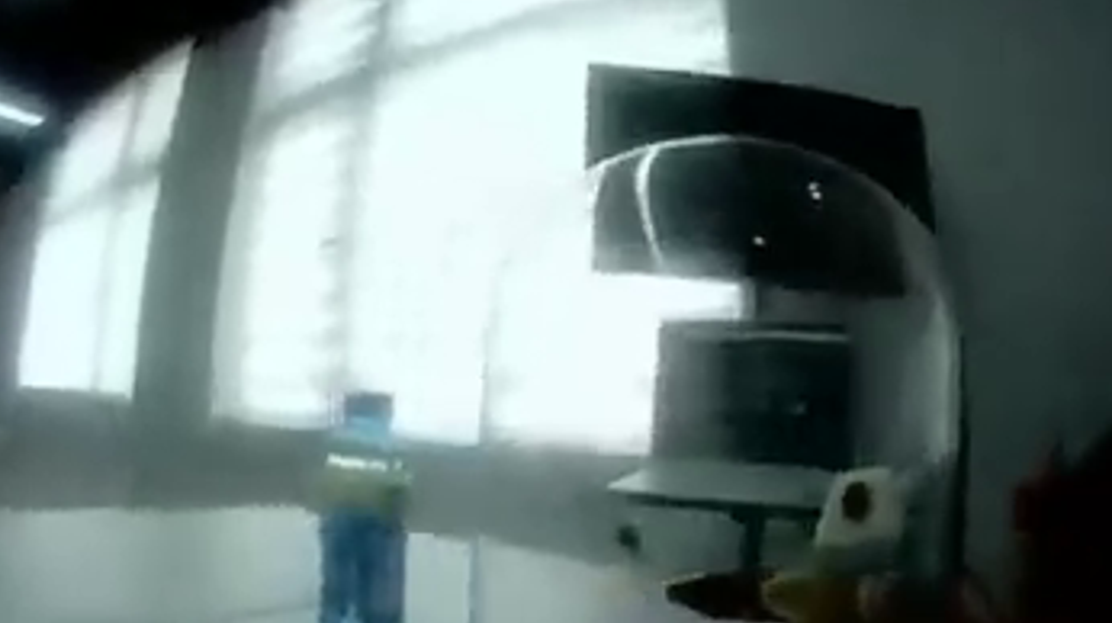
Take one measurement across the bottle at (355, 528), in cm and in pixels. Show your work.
Actual size ≈ 6.6 cm
Edges: (319, 528), (403, 528)
Apparent size = 403 - 319 = 84 px
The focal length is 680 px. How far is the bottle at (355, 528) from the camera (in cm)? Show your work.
Distance from the camera = focal length · actual size / apparent size = 680 · 6.6 / 84 = 53.4 cm
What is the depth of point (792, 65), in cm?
129.2
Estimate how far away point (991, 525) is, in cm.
100.2
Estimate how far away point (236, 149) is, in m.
2.448
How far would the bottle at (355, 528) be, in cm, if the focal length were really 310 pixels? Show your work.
Distance from the camera = focal length · actual size / apparent size = 310 · 6.6 / 84 = 24.4 cm
